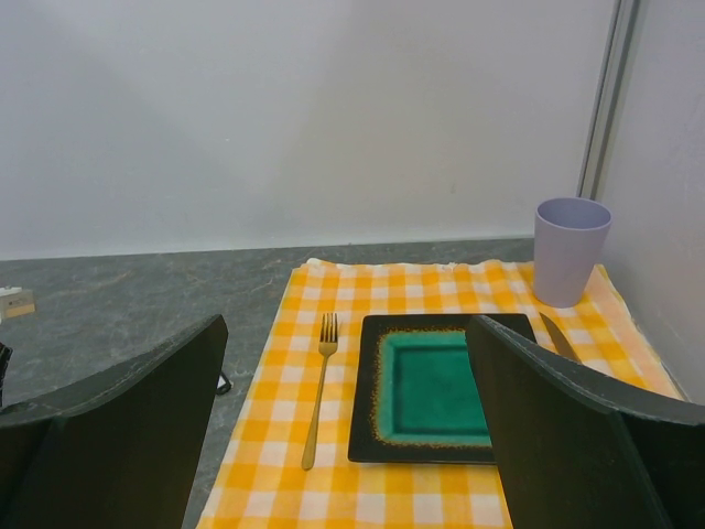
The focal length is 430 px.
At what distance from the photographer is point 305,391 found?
496mm

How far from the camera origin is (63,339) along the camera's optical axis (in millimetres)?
630

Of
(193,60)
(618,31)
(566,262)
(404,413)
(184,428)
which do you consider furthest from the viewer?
(193,60)

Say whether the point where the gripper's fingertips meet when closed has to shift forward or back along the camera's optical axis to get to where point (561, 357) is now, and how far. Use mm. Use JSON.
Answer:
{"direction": "back", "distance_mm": 45}

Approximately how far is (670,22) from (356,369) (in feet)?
1.80

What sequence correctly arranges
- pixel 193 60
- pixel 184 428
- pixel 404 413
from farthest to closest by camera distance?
pixel 193 60 > pixel 404 413 > pixel 184 428

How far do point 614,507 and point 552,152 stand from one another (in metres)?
0.71

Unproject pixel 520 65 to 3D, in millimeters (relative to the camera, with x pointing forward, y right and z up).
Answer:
(616, 245, 288)

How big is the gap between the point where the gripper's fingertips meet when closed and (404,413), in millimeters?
330

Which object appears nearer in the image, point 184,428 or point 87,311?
point 184,428

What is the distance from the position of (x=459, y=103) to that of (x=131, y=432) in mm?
665

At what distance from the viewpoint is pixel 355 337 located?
22.09 inches

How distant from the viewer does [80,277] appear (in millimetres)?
774

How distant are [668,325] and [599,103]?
329 mm

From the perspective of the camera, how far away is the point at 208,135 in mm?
711

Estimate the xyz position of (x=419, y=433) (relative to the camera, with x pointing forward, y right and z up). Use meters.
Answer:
(0.425, 0.068, -0.166)

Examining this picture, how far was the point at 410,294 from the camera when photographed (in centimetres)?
62.5

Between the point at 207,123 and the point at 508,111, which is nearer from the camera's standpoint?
the point at 508,111

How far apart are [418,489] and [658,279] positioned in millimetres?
408

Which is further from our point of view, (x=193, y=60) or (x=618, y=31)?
(x=193, y=60)

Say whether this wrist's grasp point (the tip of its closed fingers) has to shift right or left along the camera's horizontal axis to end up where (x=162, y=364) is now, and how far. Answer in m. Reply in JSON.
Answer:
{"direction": "left", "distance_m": 0.043}

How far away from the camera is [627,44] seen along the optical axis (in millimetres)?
571

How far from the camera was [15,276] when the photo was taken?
2.641 feet

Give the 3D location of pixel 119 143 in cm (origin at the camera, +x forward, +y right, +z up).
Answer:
(73.2, -39.6, 20.8)

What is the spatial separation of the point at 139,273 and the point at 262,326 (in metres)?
0.30

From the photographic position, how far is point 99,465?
0.08 metres

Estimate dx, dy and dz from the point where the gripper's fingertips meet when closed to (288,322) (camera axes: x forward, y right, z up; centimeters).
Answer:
(44.7, -8.4, -5.8)
